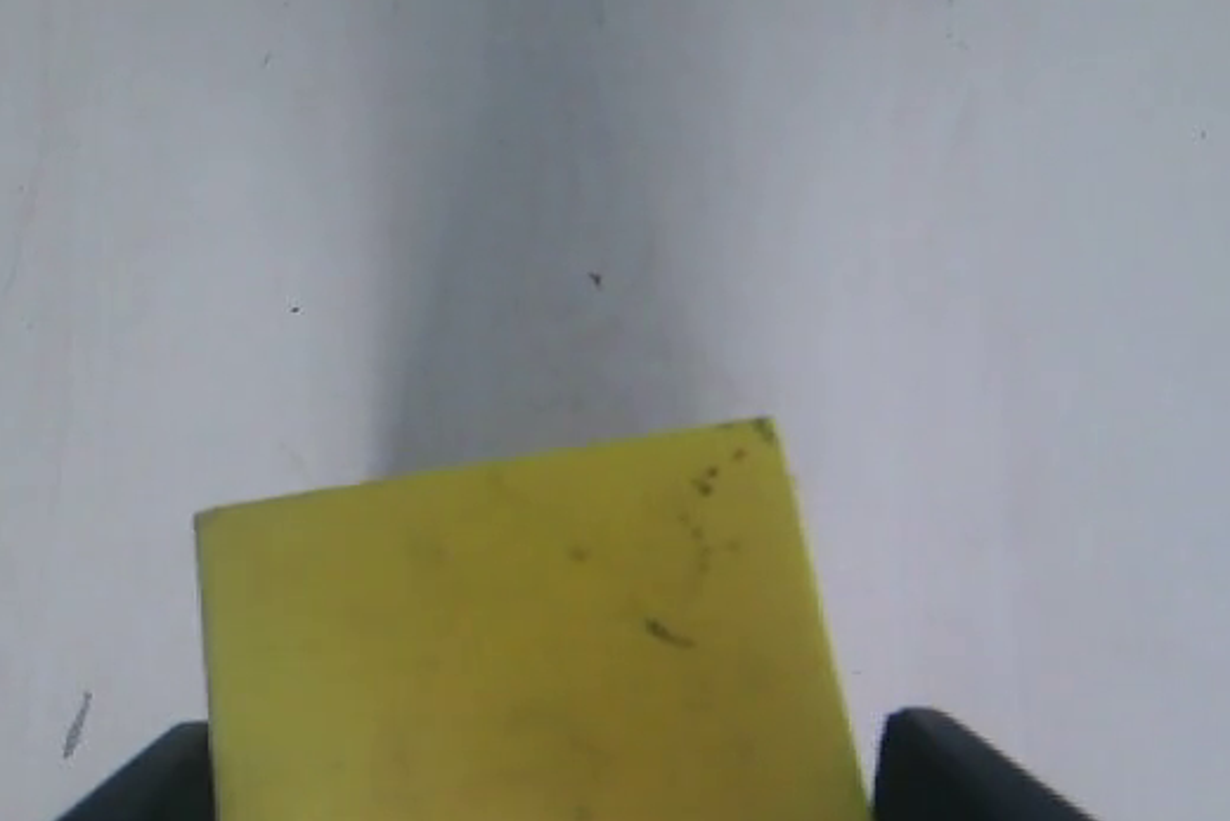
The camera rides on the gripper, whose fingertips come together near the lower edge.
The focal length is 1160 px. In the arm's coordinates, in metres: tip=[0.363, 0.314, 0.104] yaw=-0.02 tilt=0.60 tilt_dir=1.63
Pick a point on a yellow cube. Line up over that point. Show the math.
Yellow cube: pixel (528, 739)
Where the gripper would land: (560, 805)
Offset right in the image ≈ -0.003 m
Offset up in the image ≈ 0.007 m
Image right, in the arm's axes = (cos(yaw), sin(yaw)) = (cos(-0.02), sin(-0.02)) = (1.000, -0.020)
Image up, in the arm's axes = (-sin(yaw), cos(yaw)) = (0.020, 1.000)
Move = offset right × image right + offset up × image up = -0.003 × (1.000, -0.020) + 0.007 × (0.020, 1.000) = (-0.003, 0.007) m
New position = tip + move = (0.363, 0.314) + (-0.003, 0.007) = (0.360, 0.321) m
Length of the move = √((-0.003)² + 0.007²) = 0.008 m
Lined up already (within 0.02 m)? 0.008 < 0.02, so yes
